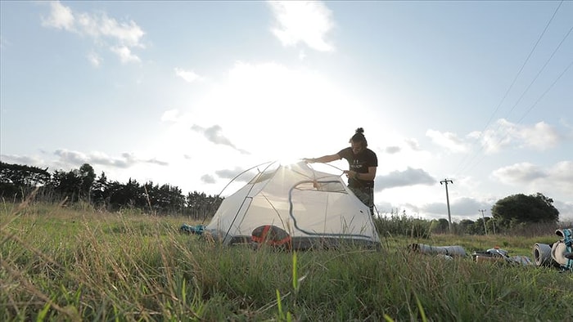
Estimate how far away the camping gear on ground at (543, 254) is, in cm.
403.5
